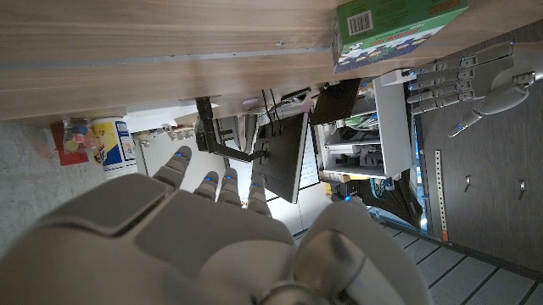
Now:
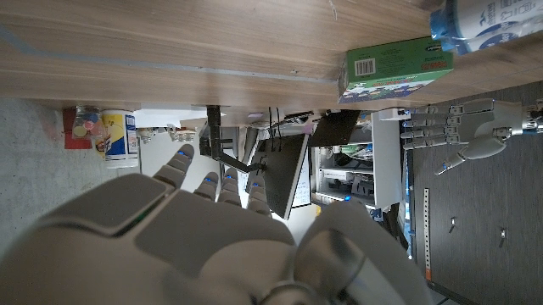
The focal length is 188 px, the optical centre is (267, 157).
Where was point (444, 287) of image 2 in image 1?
[462, 246]
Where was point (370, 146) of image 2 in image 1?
[374, 114]
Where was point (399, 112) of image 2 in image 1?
[403, 73]
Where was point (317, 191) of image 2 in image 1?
[325, 168]
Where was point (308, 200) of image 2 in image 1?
[316, 179]
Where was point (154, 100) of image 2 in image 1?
[137, 101]
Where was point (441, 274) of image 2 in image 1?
[458, 234]
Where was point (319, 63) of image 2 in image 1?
[307, 28]
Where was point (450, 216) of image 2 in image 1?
[465, 175]
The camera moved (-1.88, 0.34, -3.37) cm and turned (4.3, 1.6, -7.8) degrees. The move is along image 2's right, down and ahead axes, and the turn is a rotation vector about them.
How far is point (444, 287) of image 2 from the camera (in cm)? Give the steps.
Same point in image 1: (462, 246)
Lens distortion: small, but non-square pixels can throw off triangulation
Estimated depth: about 186.7 cm
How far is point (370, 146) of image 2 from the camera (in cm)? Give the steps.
Same point in image 1: (374, 114)
Lens distortion: small
Corrected for the turn = (374, 114) rotated by (-4.3, -1.6, 7.8) degrees = (370, 143)
Disparity in y = 143 - 146 = -3 px, too small to triangulate
Estimated depth: about 213.3 cm
